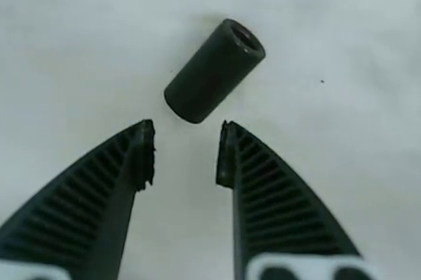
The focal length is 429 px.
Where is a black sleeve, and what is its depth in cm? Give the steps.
Location: (212, 73)
Endpoints: (173, 111), (251, 31)
Size in pixels = √((251 - 173)² + (111 - 31)²) = 112 px
Physical size ≈ 4.2 cm
Depth = focal length · physical size / size in pixels = 429 · 4.2 / 112 = 16.1 cm
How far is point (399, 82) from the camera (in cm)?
14.3
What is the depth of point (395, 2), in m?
0.13
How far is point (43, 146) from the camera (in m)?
0.20
